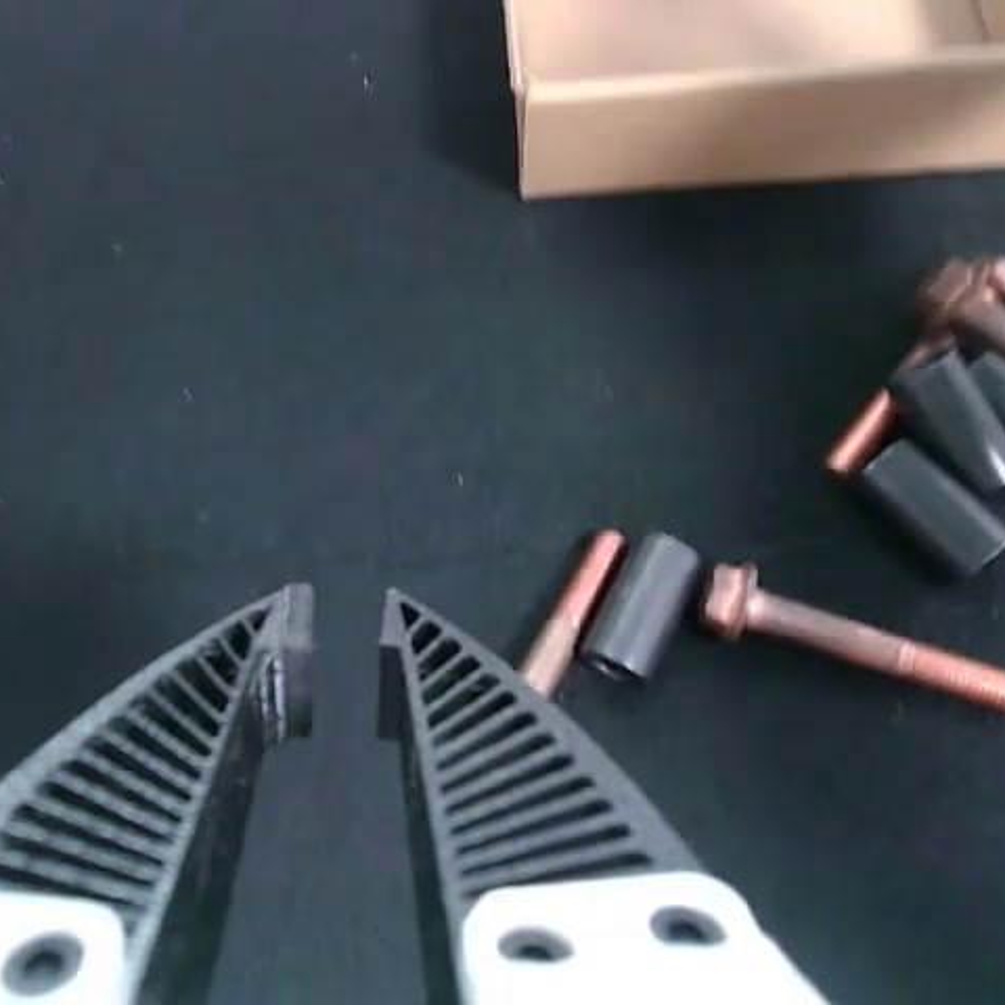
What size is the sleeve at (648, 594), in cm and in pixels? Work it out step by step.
Physical size ~ 3.6 cm
Endpoints: (610, 669), (678, 539)
Apparent size = sqrt((678 - 610)**2 + (669 - 539)**2) = 147 px
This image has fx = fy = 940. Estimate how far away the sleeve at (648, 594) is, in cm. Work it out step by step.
Distance = focal length * physical size / apparent size = 940 * 3.6 / 147 = 23.0 cm
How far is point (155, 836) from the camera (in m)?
0.087
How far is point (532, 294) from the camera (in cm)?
27.9
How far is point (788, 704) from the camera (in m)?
0.223
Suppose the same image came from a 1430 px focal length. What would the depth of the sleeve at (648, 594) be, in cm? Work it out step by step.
Distance = focal length * physical size / apparent size = 1430 * 3.6 / 147 = 35.0 cm
